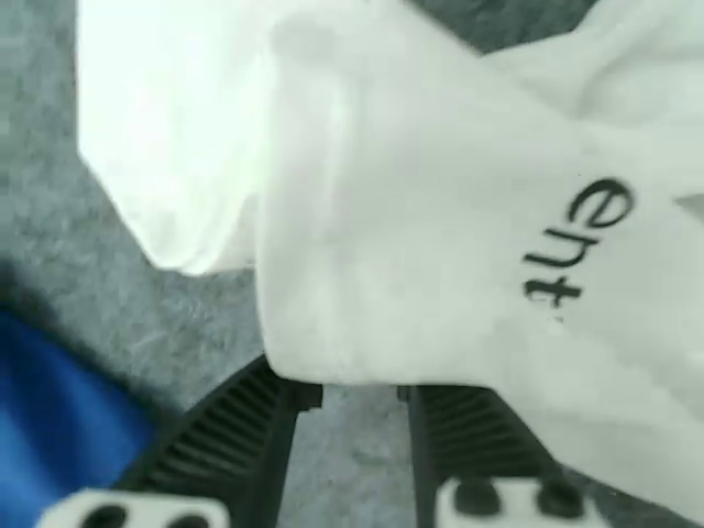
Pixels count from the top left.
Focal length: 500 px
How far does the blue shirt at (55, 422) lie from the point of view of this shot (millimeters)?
The blue shirt at (55, 422) sits about 129 mm away.
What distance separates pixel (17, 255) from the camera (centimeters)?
Roughly 13.4 cm.
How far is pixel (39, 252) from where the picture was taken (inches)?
Maybe 5.3 in.
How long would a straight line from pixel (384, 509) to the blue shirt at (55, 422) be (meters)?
It comes to 0.100 m.
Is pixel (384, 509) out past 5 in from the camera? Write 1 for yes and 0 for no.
1
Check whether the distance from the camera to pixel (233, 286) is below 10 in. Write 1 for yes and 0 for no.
1
